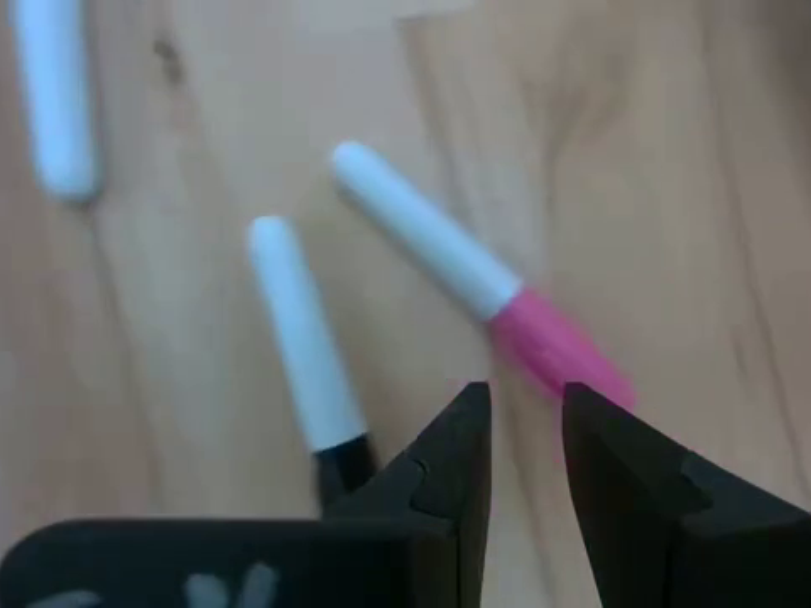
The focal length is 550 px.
Question: Please report the distance between the fingertips and the pink-capped white marker seen at (533, 331). No need to be exact.
Answer: 2 centimetres.

Question: distance left right from fingers to the white-ended marker seen at (75, 186)? No need to be exact.
Answer: Left: 10 centimetres.

Question: If the hand keeps moving straight where it points, how far until the fingertips are level with the white-ended marker seen at (75, 186)? No need to be exact.
Answer: 2 centimetres.

